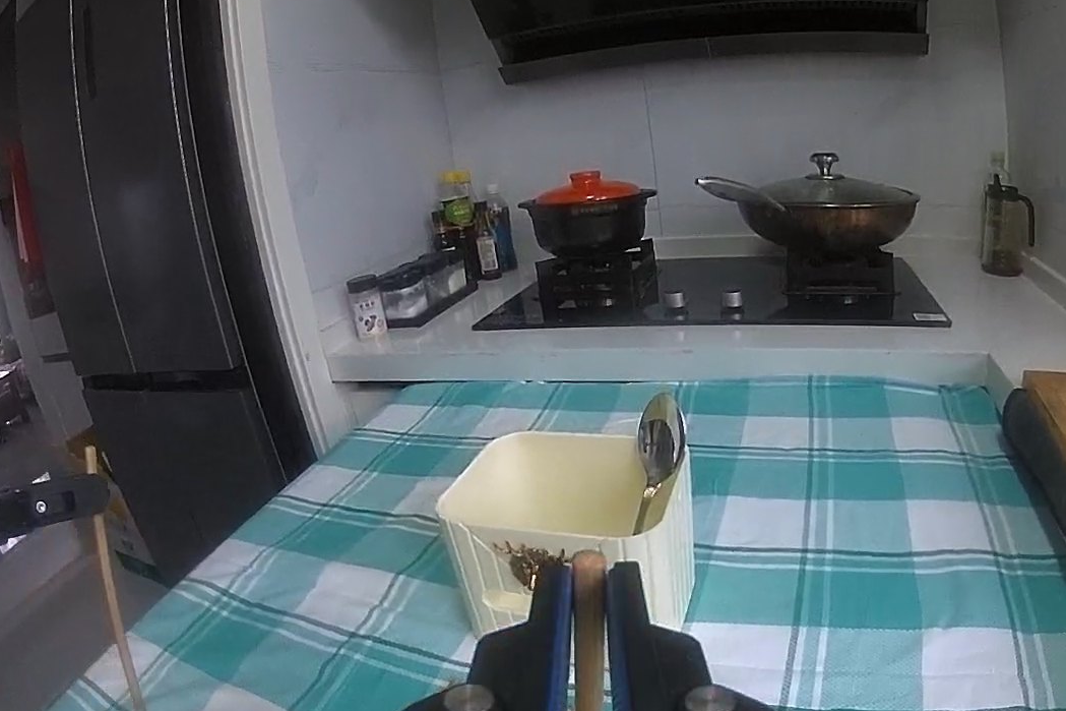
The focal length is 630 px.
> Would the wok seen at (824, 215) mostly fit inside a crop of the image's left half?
no
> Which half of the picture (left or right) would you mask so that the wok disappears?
right
